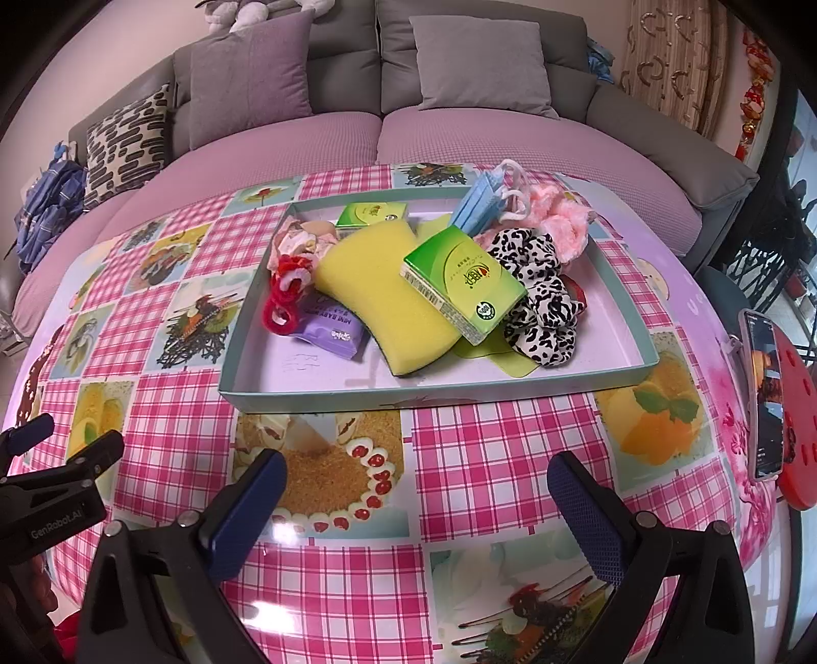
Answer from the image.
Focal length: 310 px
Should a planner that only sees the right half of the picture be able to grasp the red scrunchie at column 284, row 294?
No.

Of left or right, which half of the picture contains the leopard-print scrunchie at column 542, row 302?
Right.

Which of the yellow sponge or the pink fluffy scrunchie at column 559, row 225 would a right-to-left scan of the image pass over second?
The yellow sponge.

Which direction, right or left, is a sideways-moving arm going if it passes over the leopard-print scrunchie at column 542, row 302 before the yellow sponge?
Left.

